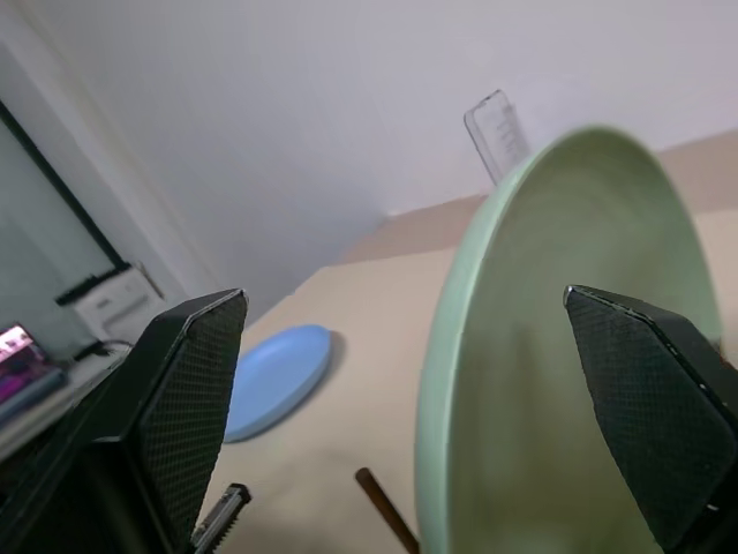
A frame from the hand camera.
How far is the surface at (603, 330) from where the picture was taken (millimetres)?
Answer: 87mm
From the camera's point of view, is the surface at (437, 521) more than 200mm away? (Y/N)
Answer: N
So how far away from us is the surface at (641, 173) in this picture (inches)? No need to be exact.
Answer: 6in
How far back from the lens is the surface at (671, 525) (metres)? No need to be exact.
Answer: 0.07m
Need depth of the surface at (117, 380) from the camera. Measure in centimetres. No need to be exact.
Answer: 6cm
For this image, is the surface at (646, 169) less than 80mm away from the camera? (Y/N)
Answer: N
